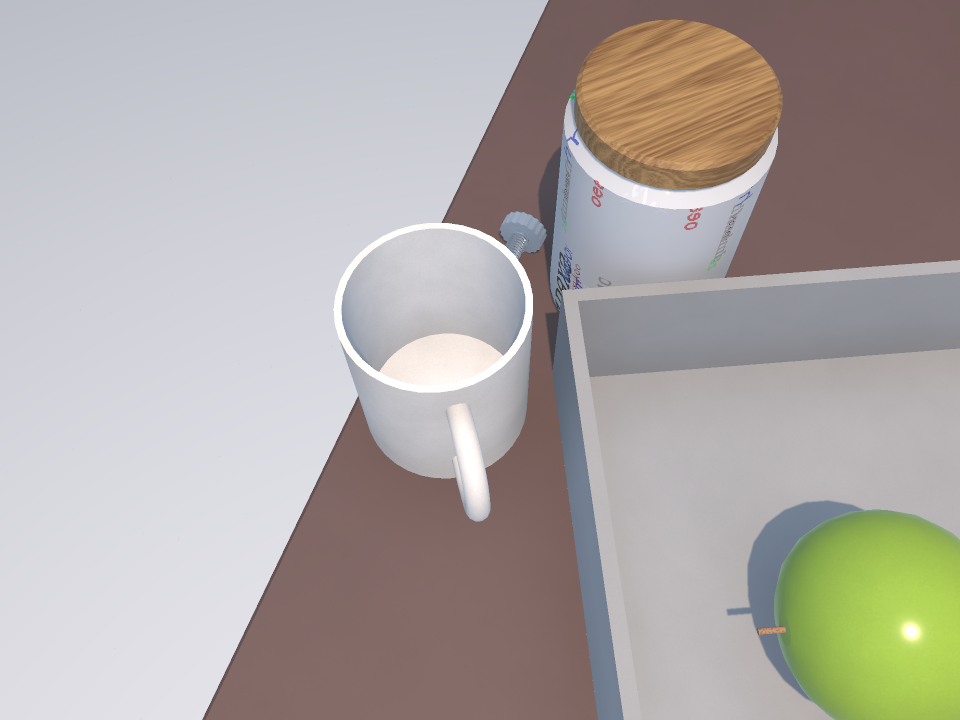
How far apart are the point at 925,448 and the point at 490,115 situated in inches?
41.41

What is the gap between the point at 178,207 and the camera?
4.170 feet

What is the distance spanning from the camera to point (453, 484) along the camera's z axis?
0.400 meters

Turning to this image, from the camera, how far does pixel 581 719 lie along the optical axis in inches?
13.84

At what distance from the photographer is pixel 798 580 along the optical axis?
31.7 centimetres

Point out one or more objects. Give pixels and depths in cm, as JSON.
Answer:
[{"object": "jar", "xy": [662, 156], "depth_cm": 31.1}]

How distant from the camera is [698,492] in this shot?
39.3cm

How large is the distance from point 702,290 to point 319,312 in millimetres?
879

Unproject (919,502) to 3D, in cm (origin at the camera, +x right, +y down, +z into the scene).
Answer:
(19.9, 6.5, 38.9)

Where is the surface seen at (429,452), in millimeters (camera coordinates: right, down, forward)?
(-22, 40, 374)

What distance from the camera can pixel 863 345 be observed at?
1.359ft

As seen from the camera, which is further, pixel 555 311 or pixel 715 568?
pixel 555 311

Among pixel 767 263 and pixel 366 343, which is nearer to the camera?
pixel 366 343

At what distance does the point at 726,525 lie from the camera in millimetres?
385

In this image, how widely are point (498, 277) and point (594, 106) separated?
0.274 ft

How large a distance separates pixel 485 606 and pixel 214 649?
705 mm

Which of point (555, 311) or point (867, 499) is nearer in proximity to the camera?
point (867, 499)

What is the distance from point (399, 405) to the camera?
1.105 feet
